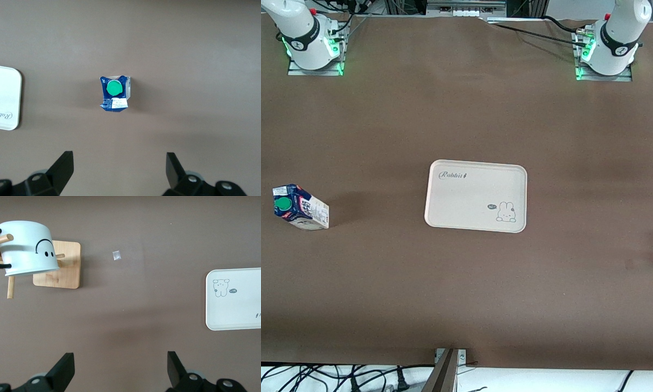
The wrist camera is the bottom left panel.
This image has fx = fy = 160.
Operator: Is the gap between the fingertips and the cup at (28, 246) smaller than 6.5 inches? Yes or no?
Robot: no
